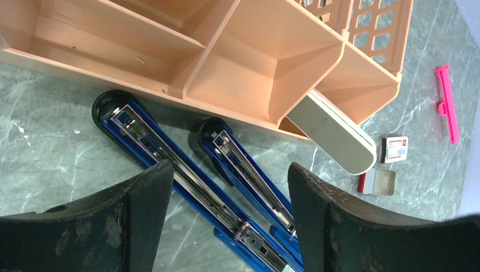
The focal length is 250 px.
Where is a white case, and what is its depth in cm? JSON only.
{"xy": [337, 133], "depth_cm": 19.7}
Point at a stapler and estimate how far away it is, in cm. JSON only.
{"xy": [190, 177], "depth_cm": 17.6}
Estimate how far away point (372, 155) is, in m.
0.191
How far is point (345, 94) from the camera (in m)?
0.239
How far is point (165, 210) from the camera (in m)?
0.135
